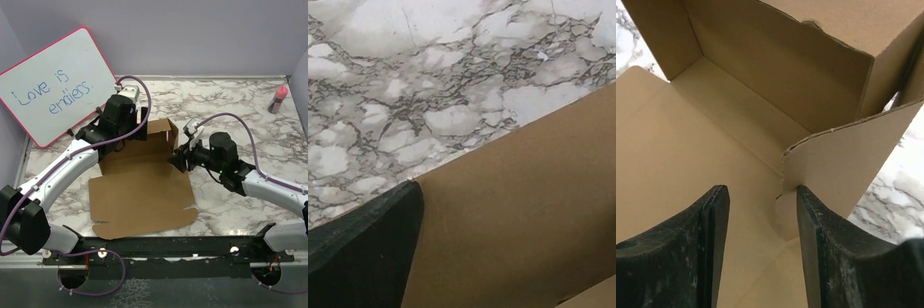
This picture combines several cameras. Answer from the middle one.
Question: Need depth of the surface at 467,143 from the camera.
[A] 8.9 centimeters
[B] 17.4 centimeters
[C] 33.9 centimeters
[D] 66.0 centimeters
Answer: C

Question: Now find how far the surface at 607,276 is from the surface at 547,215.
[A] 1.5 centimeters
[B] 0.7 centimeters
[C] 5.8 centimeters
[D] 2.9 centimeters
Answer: D

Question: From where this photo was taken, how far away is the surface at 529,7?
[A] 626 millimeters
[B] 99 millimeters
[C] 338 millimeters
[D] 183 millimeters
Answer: C

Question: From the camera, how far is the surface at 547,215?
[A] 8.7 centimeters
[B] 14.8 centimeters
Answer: B

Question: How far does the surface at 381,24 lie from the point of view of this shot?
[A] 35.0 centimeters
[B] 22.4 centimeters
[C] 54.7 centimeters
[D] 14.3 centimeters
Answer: A

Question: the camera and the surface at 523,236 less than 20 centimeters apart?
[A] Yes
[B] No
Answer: A

